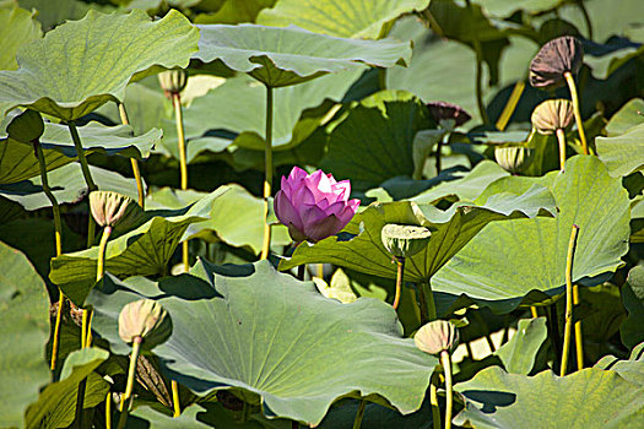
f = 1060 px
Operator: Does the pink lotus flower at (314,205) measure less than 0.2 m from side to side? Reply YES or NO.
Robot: YES
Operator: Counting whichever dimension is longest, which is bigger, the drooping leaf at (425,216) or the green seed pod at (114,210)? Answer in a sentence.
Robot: It's the drooping leaf.
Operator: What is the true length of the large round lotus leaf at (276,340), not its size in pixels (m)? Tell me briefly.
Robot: Somewhere around 0.54 m.
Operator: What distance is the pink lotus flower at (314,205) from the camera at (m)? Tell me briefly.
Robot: Close to 1.77 m.
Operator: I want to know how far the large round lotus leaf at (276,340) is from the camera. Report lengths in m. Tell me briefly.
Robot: Close to 1.68 m.
